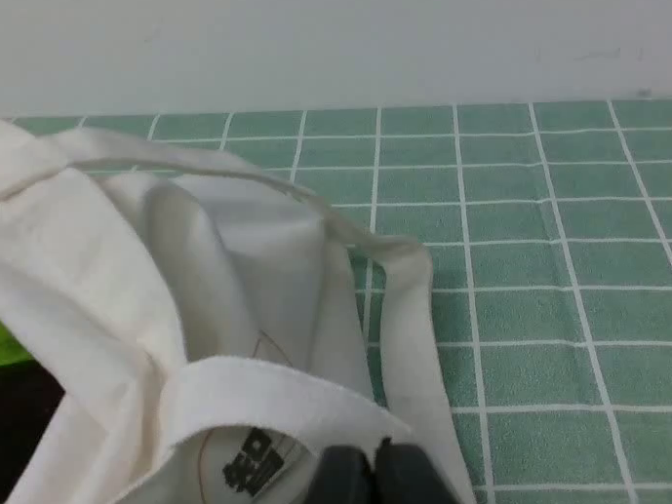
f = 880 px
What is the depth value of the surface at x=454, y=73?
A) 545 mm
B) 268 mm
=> A)
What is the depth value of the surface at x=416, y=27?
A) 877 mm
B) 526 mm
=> B)
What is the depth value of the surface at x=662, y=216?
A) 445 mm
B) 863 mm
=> A)
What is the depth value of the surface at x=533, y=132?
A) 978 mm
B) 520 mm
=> B)
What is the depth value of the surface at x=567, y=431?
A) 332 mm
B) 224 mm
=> A)
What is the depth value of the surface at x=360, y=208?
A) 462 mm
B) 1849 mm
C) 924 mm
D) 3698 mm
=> A)
